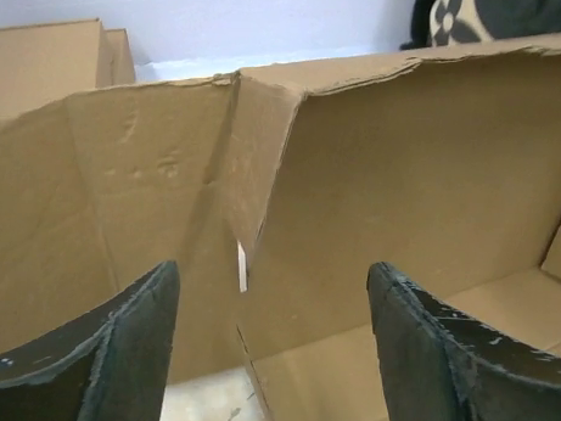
1. What's the depth to the surface at 149,415? Reply in plain English.
Depth: 4.5 inches.
2. Is the surface at 142,63 in front of the surface at 245,341, as seen from the camera?
no
3. So how far away from us is the surface at 218,152 in this picture? Reply in plain English.
The camera is 8.1 inches from the surface at 218,152.
4. Please determine whether the surface at 151,46 is closer to the camera than the surface at 543,214.
no
5. What's the depth of the surface at 498,184 in this frame? Reply in plain English.
Looks like 11.8 inches.
6. From the surface at 142,63, how far is the surface at 149,415? Reply in plain English.
~22.1 inches
